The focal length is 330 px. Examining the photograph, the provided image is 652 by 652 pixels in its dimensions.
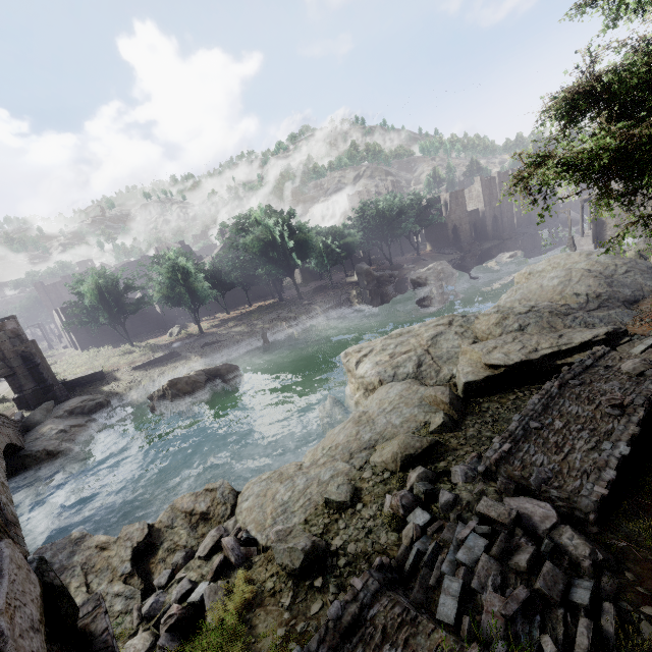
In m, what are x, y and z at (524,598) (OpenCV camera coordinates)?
(2.55, 3.51, 4.20)

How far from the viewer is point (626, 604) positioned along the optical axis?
4211 mm

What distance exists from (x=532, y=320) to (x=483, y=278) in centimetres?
3129

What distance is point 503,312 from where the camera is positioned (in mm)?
14844

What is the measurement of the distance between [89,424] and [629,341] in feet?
88.7

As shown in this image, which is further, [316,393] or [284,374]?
[284,374]

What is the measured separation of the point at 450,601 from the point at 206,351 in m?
28.9

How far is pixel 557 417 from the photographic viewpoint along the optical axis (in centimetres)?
762

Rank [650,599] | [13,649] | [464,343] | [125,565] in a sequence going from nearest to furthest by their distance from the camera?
[13,649] → [650,599] → [125,565] → [464,343]

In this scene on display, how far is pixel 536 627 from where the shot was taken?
4035mm

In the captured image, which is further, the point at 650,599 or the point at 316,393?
the point at 316,393

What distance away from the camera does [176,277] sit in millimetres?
32938

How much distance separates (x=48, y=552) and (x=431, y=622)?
10.5m

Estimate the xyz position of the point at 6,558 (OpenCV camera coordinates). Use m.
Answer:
(-2.09, 1.52, 2.13)

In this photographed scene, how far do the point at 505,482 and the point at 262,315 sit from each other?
114 ft

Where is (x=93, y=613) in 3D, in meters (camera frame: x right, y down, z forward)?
(-2.26, 2.79, 3.17)

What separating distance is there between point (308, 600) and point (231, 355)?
2529 centimetres

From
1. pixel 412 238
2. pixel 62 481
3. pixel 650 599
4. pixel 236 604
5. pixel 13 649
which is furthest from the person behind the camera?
pixel 412 238

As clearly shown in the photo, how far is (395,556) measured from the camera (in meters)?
5.90

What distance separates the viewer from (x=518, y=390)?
10.4m

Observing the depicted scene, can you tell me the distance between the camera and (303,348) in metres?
28.9

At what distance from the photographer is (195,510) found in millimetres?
9453

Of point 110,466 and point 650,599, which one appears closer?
point 650,599
